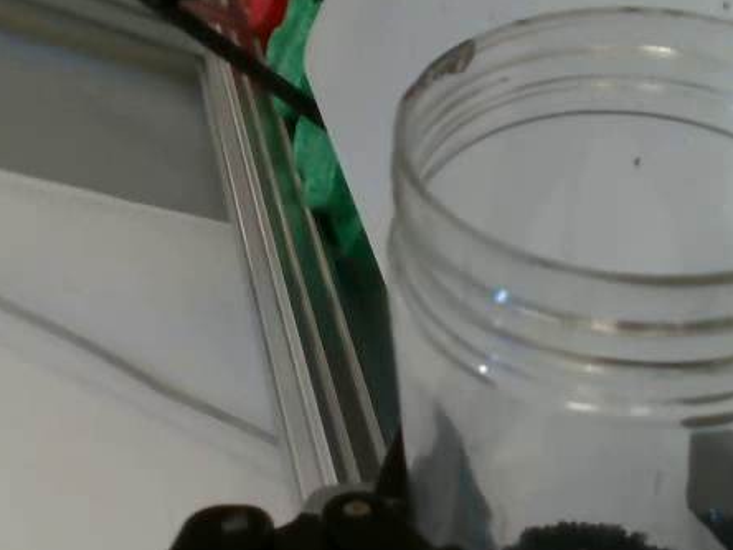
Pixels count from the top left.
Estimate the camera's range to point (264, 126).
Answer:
39.1 inches.
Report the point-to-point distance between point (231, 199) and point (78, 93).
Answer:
8.0 inches.
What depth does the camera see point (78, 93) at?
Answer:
39.8 inches.
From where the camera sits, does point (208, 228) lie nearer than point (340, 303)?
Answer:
No.
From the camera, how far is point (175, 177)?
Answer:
38.7 inches.
